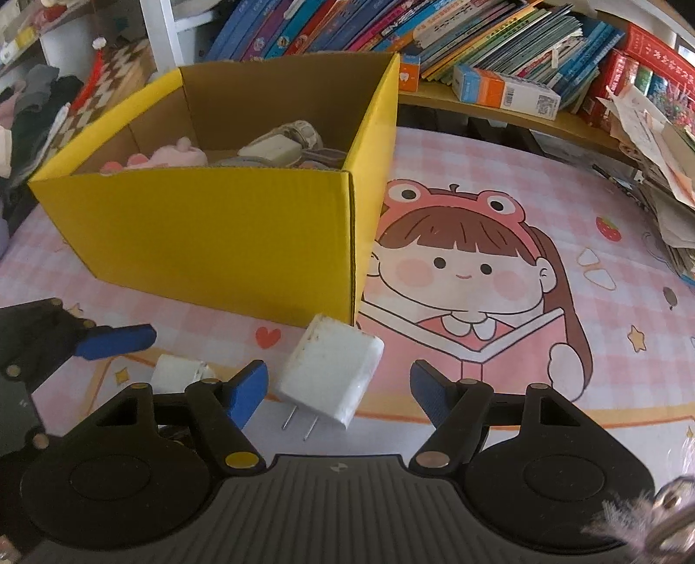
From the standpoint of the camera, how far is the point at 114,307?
219 millimetres

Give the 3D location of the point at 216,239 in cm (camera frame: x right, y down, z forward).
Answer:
(-5.7, -2.4, 14.7)

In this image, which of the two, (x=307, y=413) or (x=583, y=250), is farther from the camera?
(x=583, y=250)

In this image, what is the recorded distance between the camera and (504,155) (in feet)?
1.07

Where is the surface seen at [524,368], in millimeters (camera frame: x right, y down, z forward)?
(121, 51, 179)

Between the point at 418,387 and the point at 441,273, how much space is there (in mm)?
117

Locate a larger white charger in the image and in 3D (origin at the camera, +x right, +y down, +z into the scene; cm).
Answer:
(332, 376), at (-0.2, 4.4, 15.8)

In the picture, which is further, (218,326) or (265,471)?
(218,326)

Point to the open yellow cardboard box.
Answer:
[225,229]

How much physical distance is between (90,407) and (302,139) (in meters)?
0.28

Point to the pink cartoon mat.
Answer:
(477, 268)

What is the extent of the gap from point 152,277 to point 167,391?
0.281 ft

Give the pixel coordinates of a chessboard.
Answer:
(117, 73)

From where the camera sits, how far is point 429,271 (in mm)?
227

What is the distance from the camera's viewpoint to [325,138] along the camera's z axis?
1.012 feet

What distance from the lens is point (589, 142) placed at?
30.4 cm

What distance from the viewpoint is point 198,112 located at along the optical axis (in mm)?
305

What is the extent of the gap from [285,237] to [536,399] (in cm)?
11.2

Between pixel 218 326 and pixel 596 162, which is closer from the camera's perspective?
pixel 218 326

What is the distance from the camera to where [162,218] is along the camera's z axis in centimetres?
14.2

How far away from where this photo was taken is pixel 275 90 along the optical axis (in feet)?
0.90
